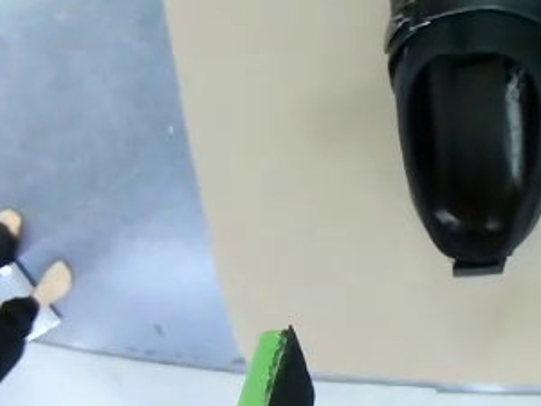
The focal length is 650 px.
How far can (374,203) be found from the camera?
1.292 ft

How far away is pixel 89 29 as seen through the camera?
1.489m

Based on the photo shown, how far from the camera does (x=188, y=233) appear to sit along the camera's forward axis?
166.0cm

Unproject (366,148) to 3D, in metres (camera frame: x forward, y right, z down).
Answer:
(0.379, 0.056, -0.032)

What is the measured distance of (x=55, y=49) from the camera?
1550 mm

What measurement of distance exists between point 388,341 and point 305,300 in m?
0.064

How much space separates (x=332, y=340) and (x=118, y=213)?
52.85 inches

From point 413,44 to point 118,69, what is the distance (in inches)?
52.93

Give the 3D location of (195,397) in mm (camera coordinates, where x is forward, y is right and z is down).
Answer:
(1932, -238, 589)

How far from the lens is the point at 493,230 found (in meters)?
0.274

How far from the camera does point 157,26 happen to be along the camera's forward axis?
4.653ft

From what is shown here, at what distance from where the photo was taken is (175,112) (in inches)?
59.17

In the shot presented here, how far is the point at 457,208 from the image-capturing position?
0.922 ft

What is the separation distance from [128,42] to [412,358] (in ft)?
3.962

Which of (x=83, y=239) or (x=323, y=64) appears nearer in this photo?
(x=323, y=64)

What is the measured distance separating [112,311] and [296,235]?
1.591 m

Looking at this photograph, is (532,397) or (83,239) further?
(83,239)

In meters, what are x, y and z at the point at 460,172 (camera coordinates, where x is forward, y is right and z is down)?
(0.277, 0.083, -0.013)

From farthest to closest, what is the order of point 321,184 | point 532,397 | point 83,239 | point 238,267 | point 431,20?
point 83,239
point 532,397
point 238,267
point 321,184
point 431,20

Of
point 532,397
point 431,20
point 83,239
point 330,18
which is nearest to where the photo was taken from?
point 431,20

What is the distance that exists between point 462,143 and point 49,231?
1.744 m

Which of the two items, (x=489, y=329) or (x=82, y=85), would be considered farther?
(x=82, y=85)

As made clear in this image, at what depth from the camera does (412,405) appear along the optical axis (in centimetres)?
168.5
